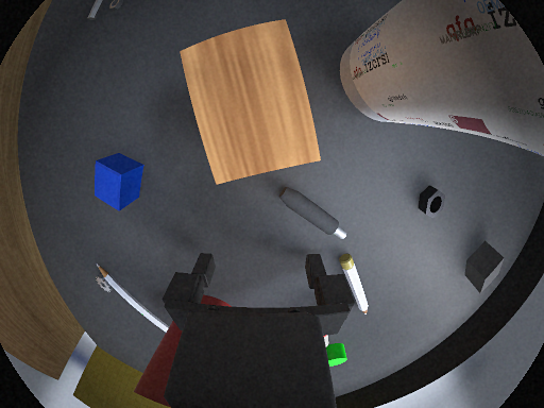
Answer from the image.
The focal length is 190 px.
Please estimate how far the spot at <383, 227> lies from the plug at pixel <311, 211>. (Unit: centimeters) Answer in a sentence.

A string stretched from the spot at <383, 227> to the plug at pixel <311, 211> would measure 6.0 cm.

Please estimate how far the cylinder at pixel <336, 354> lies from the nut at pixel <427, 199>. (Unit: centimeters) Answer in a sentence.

A string stretched from the cylinder at pixel <336, 354> to the nut at pixel <427, 199> would measure 20.5 cm.

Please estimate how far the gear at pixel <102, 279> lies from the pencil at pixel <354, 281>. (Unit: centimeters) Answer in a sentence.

A string stretched from the gear at pixel <102, 279> to the pencil at pixel <354, 281> would measure 25.5 cm.

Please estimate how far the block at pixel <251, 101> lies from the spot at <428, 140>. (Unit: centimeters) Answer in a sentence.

A string stretched from the block at pixel <251, 101> to the spot at <428, 140> would measure 11.6 cm.

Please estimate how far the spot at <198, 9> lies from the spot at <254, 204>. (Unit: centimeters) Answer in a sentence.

A string stretched from the spot at <198, 9> to the spot at <254, 204> would measure 12.7 cm.

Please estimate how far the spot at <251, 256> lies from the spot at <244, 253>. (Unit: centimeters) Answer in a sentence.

A string stretched from the spot at <251, 256> to the spot at <244, 253> would measure 0.5 cm.

